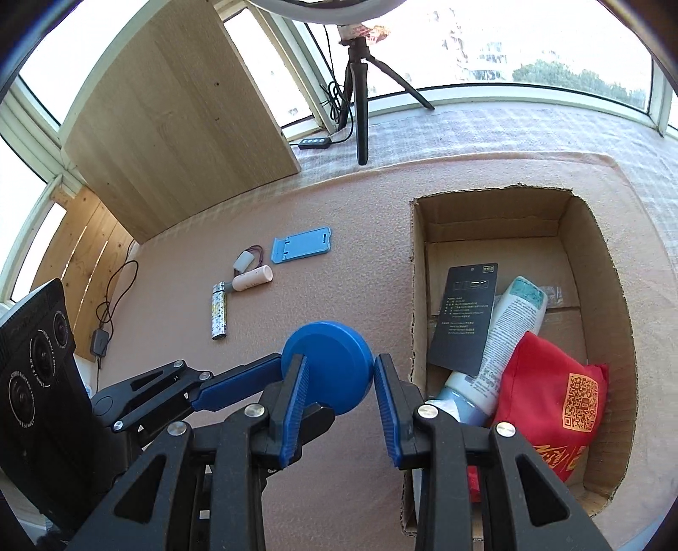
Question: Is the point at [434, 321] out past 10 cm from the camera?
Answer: Yes

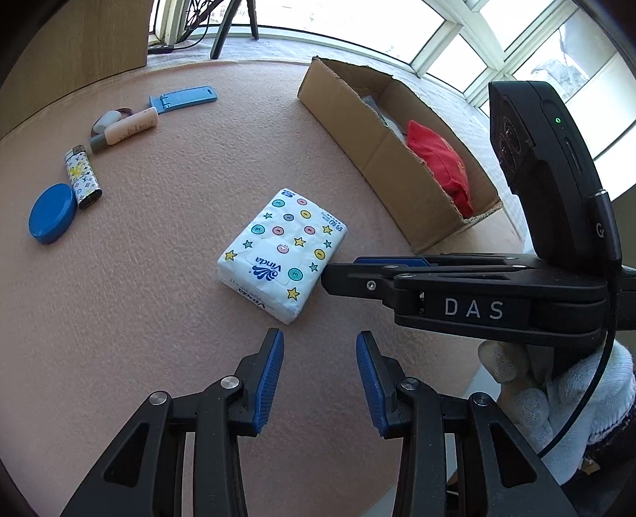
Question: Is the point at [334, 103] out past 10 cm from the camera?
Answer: Yes

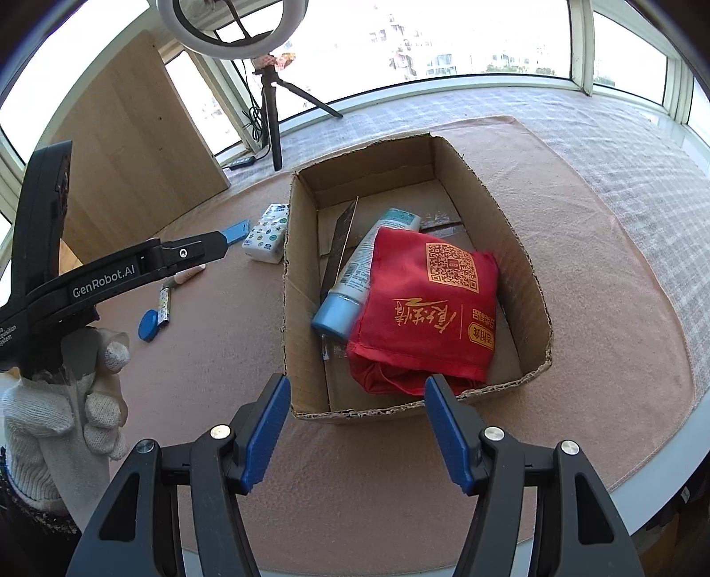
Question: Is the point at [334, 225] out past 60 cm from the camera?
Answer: No

